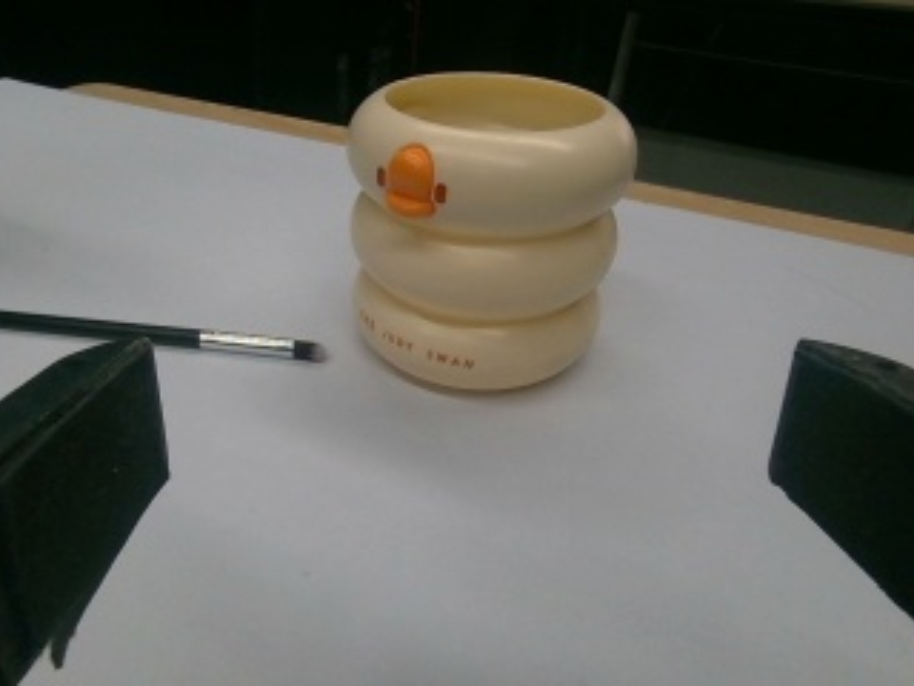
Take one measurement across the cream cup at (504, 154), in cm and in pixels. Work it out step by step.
Real size ≈ 9.5 cm
Opposite edges: (349, 154), (635, 154)
Apparent size = 635 - 349 = 286 px
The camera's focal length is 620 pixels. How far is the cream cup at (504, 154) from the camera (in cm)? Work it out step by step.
Distance = focal length * real size / apparent size = 620 * 9.5 / 286 = 20.6 cm
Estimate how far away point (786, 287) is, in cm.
32.1
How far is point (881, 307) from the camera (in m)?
0.309
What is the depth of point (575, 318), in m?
0.231
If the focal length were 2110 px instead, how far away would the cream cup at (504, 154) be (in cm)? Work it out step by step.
Distance = focal length * real size / apparent size = 2110 * 9.5 / 286 = 70.1 cm
